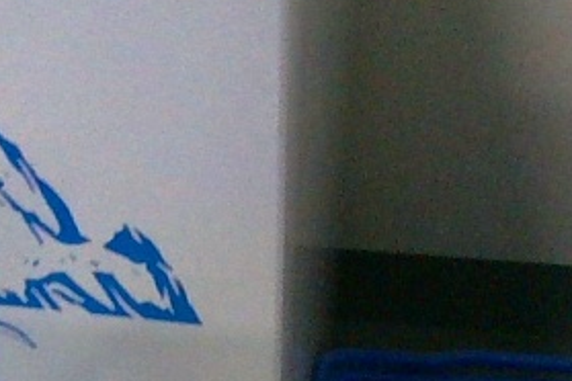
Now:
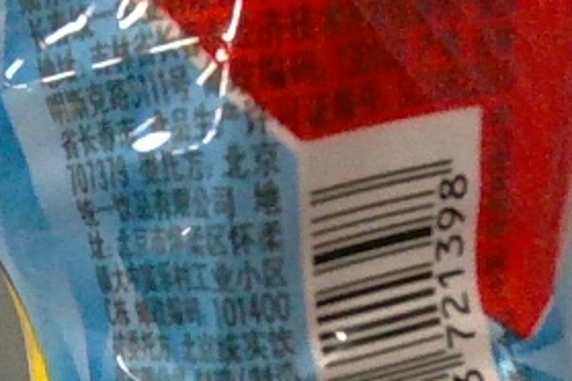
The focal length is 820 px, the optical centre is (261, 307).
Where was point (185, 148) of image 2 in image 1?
out of view
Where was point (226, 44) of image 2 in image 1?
out of view
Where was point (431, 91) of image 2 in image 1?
out of view
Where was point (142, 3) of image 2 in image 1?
out of view
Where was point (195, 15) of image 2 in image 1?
out of view
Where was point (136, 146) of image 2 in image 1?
out of view
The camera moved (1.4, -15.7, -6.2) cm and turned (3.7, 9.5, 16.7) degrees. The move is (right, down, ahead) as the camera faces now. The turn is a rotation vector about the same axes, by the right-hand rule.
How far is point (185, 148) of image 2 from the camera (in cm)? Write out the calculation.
Same point in image 1: out of view, so can't triangulate
Estimated depth: about 6.1 cm
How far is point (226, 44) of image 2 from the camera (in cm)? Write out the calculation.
Same point in image 1: out of view, so can't triangulate
Estimated depth: about 6.0 cm
